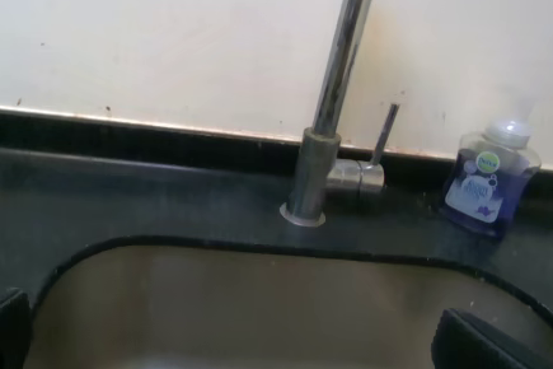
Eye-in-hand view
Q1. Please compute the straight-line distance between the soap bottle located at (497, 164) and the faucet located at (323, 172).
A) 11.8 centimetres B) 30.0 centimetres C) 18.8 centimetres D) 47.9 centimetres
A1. C

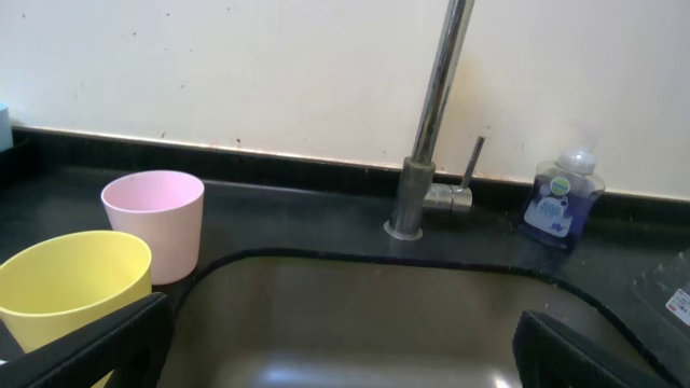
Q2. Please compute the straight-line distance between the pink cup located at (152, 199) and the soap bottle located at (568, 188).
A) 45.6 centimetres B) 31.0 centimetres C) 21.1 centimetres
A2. A

